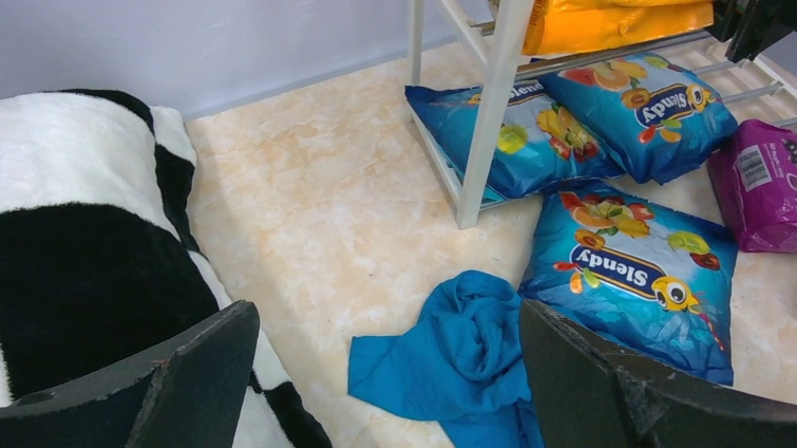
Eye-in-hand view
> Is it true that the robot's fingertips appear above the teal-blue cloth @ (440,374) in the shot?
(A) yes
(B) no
(A)
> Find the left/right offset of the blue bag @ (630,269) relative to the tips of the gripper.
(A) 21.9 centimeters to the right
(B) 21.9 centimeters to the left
(A)
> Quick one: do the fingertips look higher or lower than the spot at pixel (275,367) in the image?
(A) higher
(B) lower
(A)
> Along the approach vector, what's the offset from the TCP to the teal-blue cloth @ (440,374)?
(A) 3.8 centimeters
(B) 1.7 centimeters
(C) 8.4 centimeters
(C)
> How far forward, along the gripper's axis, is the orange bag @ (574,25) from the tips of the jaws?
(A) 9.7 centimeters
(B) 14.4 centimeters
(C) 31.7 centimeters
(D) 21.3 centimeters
(D)
